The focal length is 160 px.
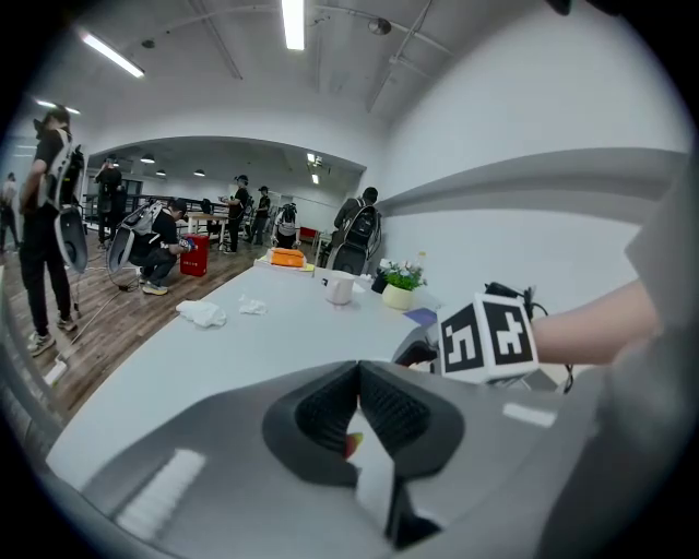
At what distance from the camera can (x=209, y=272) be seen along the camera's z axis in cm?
192.0

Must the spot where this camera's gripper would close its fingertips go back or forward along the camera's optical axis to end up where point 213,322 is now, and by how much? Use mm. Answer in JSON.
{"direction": "forward", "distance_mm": 140}

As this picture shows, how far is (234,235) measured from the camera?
2.843 m

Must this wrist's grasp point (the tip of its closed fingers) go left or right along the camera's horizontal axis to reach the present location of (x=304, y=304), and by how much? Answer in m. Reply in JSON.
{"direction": "left", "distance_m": 0.144}

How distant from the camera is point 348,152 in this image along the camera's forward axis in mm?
2206

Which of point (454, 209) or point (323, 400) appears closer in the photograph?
point (323, 400)

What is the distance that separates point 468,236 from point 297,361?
1.001 metres

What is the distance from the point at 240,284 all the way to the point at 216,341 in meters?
0.264

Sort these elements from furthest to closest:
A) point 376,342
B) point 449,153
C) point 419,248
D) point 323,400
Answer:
point 419,248, point 449,153, point 376,342, point 323,400

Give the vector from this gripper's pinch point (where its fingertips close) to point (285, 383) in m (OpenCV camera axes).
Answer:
(-0.041, -0.001, -0.039)

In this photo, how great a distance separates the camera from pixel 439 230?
1.049 metres

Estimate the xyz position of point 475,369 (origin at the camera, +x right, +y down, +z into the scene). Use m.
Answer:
(0.091, 0.067, 0.095)

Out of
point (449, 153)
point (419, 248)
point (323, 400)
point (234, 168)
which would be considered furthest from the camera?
point (234, 168)

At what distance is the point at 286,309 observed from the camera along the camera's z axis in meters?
0.399

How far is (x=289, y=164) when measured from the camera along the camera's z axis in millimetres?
3703

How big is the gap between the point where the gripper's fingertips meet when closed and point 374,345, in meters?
0.271

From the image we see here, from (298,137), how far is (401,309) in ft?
9.251

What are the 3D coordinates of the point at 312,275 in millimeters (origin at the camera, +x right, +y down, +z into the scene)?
(-175, -14, 728)

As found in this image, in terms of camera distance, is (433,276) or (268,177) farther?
(268,177)

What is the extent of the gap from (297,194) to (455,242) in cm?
426.9

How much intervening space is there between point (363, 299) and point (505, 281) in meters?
0.620

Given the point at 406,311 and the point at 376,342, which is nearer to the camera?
the point at 376,342

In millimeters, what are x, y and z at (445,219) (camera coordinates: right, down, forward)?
(640, -406, 1011)

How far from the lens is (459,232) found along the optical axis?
87.0 cm

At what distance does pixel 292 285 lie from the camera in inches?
22.07

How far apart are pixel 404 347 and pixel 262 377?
0.220 metres

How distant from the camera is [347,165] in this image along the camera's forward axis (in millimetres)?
2436
